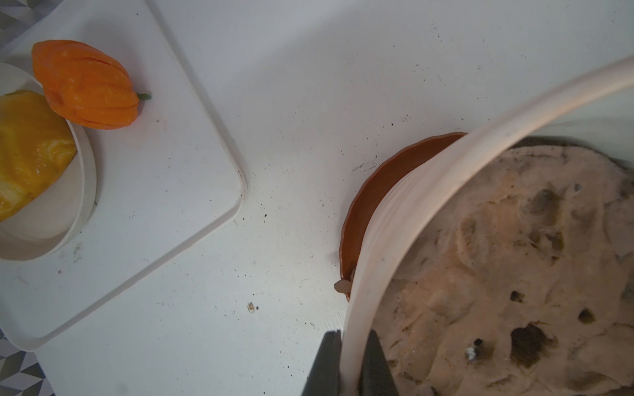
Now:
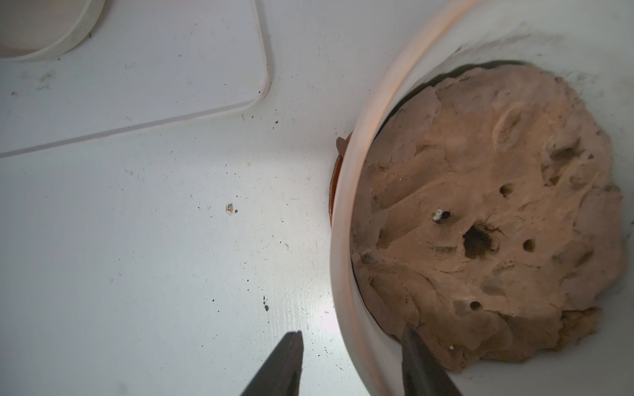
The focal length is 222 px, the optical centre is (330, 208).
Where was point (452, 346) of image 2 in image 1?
out of view
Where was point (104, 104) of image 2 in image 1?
[123, 254]
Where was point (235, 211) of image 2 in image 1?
[256, 308]
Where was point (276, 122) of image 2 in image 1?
[265, 215]
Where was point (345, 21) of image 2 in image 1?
[295, 100]
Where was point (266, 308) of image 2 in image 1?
hidden
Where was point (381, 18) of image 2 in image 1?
[328, 82]
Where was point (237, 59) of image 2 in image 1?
[213, 175]
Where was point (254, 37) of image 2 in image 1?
[220, 151]
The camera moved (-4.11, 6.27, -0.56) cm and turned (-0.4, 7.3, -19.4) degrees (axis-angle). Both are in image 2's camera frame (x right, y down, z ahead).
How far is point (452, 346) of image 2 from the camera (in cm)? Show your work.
Match in image 1: out of view, so can't triangulate
Depth ≈ 12.8 cm
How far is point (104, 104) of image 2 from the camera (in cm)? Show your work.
Match in image 1: (123, 254)
Lens distortion: small, but non-square pixels can throw off triangulation
Depth ≈ 23.5 cm
